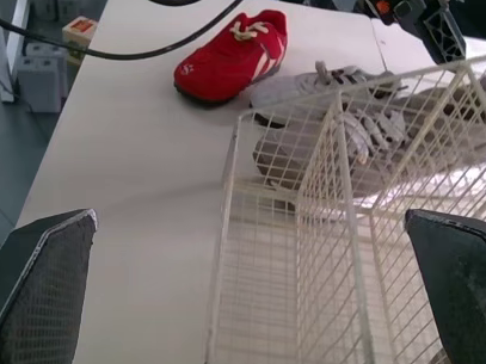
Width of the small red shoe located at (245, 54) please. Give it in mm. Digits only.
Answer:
70
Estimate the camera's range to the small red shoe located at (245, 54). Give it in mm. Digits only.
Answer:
510
